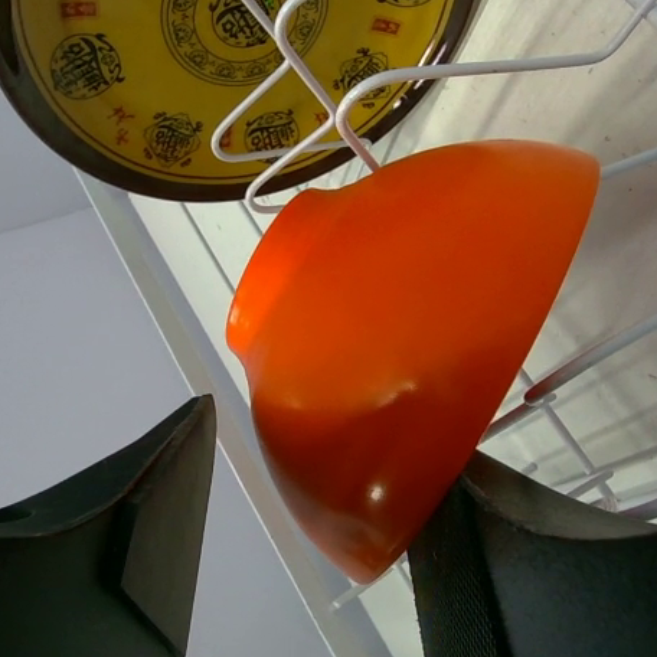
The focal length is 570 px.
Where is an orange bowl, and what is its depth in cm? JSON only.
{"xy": [398, 290], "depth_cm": 9.8}
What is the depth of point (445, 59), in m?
0.20
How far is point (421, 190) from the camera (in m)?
0.11
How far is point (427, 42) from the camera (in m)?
0.20
